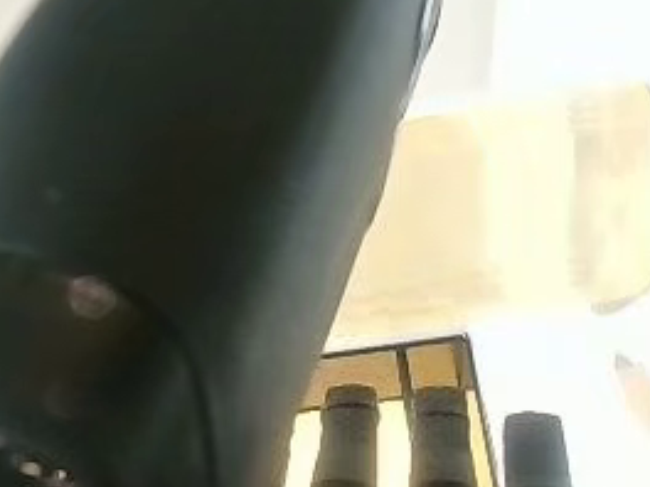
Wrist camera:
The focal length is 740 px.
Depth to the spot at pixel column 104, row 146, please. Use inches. Approximately 2.3 in
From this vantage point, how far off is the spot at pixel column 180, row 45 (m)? Approximately 0.063 m
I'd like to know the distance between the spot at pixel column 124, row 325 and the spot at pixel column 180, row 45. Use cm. Approximately 2.4 cm
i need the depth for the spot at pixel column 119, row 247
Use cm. Approximately 5.4 cm
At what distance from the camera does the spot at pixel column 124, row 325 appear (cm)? Approximately 5.3 cm
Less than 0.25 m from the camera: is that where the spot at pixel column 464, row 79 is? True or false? False
